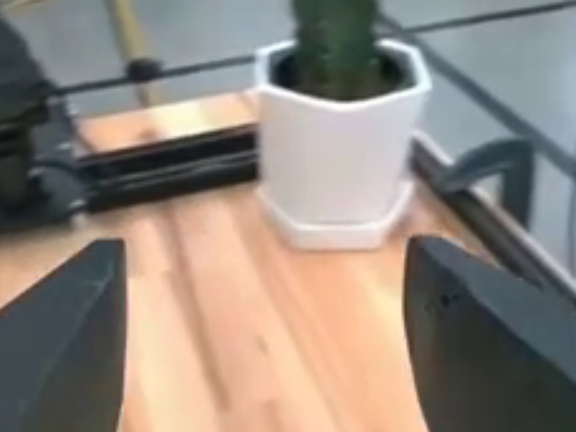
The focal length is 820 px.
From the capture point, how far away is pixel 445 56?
305.7cm

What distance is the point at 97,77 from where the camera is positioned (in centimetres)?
304.6

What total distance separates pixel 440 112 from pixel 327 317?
2.180 meters

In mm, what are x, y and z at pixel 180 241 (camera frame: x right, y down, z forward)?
(-93, 21, 702)

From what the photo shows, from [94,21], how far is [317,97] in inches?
122.39

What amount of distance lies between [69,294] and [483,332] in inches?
1.66

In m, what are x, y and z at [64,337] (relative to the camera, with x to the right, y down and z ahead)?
(-0.020, 0.011, 0.073)

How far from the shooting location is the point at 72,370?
7.2 centimetres

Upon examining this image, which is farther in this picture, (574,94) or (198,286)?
(574,94)

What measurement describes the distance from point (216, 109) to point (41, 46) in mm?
2671

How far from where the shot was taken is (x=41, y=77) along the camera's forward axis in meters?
0.656

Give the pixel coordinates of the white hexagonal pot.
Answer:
(342, 145)

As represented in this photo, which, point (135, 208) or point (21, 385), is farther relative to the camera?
point (135, 208)

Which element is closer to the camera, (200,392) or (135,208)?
(200,392)

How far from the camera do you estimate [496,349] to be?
85mm

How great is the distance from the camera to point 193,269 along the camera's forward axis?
66.9cm

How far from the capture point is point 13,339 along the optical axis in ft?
0.238

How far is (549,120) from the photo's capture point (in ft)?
8.668
